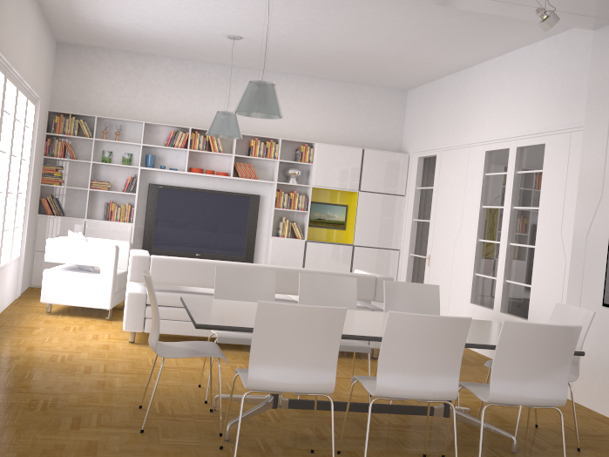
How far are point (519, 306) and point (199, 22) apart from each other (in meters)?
4.82

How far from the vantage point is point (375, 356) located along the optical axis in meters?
7.89

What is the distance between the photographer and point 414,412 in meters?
5.23

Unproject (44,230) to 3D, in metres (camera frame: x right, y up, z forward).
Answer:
(-3.63, -0.03, 10.68)

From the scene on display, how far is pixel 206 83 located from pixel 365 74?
237cm

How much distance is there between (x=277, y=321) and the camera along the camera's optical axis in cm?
397

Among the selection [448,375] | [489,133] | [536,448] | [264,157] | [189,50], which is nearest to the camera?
[448,375]

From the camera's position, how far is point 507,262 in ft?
28.4

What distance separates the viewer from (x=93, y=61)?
11103 millimetres

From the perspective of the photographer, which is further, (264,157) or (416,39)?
(264,157)

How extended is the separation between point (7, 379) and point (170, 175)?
20.2ft

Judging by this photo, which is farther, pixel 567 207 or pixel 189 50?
pixel 189 50

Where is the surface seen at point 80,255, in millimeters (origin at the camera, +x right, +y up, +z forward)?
(-2470, -293, 8454)

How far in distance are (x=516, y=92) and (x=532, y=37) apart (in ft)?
2.32

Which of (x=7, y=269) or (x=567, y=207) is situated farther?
(x=7, y=269)

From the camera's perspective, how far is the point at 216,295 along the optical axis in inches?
231

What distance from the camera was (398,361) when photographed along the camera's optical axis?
4.18 m

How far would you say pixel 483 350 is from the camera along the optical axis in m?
8.96

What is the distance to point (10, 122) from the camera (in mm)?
7764

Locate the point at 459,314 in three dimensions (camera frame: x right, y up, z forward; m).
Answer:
(1.92, -1.06, 9.65)

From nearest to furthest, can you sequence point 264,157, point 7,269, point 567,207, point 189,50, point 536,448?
point 536,448 < point 567,207 < point 7,269 < point 189,50 < point 264,157

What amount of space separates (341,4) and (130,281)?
340 centimetres

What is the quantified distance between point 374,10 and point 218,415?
4496mm
